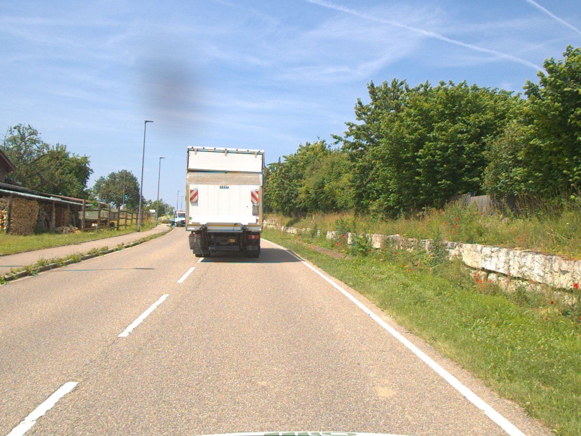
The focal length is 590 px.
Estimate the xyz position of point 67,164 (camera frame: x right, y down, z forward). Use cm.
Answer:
(-2484, -569, 6475)

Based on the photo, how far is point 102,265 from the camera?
17.2m

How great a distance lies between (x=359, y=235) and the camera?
26.5 metres

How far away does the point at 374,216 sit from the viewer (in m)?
31.2

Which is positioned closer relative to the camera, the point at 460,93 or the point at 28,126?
the point at 460,93

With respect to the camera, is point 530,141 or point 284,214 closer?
point 530,141

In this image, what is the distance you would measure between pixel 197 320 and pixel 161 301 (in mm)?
1953

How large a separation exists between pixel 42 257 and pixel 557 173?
46.5ft

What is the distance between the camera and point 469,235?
15266 mm

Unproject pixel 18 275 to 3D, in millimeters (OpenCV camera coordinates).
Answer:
(-6194, 1251, 13227)

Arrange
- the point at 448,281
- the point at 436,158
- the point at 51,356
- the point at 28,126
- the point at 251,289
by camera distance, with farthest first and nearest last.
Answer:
the point at 28,126, the point at 436,158, the point at 448,281, the point at 251,289, the point at 51,356

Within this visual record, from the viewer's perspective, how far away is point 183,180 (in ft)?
61.3

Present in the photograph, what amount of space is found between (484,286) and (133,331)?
7412 mm

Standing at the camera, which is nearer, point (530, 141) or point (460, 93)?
point (530, 141)

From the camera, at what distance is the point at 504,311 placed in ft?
30.5

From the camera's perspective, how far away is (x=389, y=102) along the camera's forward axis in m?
31.3

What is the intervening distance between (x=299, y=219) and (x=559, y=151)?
41630 mm

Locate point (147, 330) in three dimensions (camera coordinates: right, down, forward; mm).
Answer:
(-1885, 1418, 7716)

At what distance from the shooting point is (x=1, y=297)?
10262mm

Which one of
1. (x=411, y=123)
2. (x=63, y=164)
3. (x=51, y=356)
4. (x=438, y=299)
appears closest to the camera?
(x=51, y=356)

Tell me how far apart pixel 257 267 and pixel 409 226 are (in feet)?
21.2

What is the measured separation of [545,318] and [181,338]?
5.00 m

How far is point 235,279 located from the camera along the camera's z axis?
1411 cm
